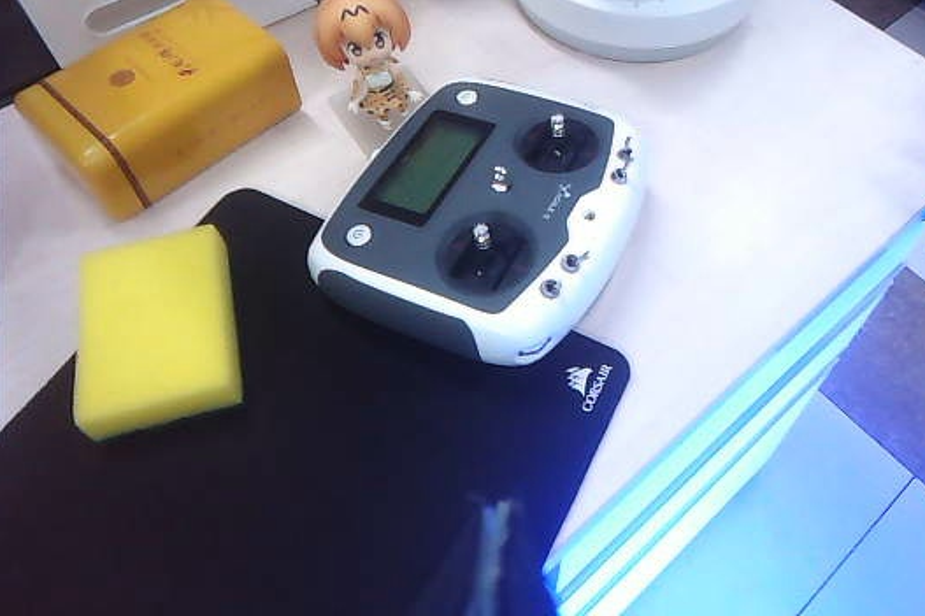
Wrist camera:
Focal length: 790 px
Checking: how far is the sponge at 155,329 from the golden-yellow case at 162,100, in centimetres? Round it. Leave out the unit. 14
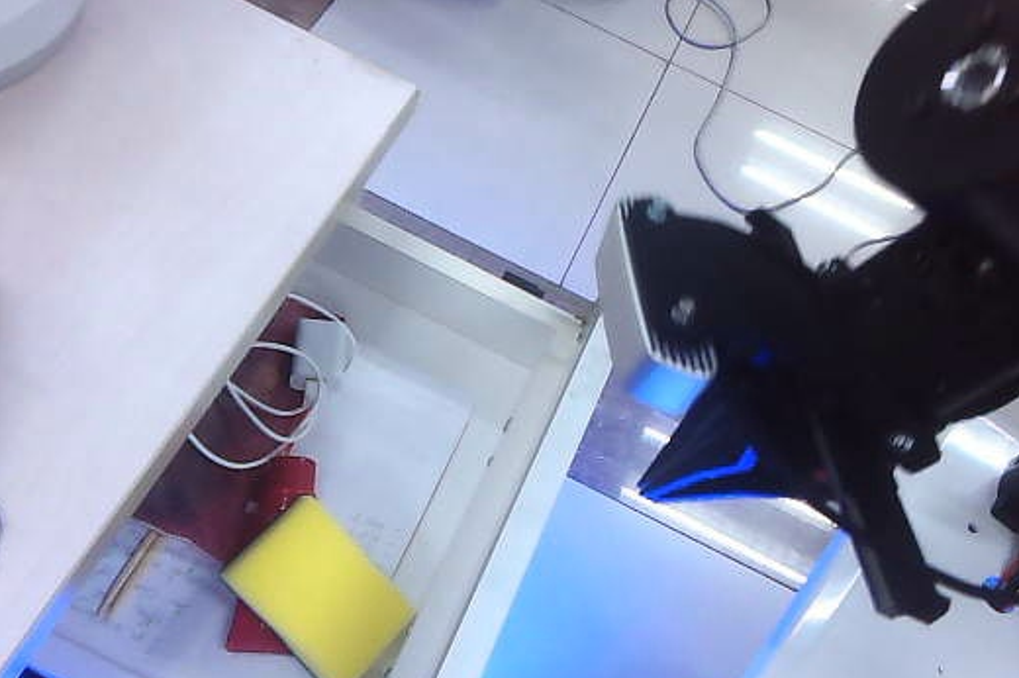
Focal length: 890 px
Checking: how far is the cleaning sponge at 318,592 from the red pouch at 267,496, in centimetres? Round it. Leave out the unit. 8
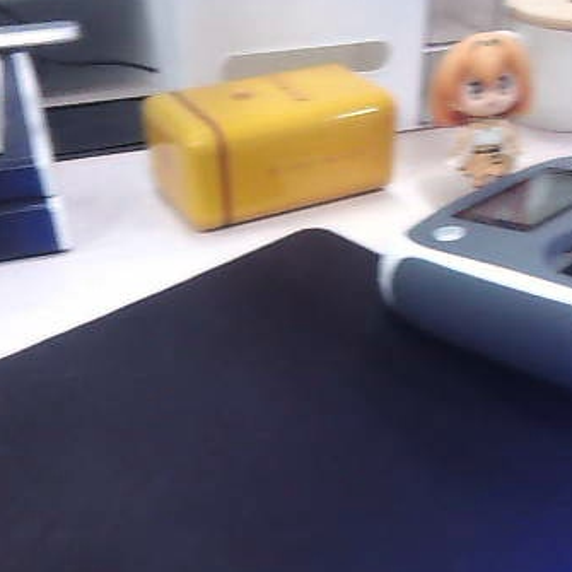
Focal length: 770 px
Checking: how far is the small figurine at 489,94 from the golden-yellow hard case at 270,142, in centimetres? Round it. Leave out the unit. 12
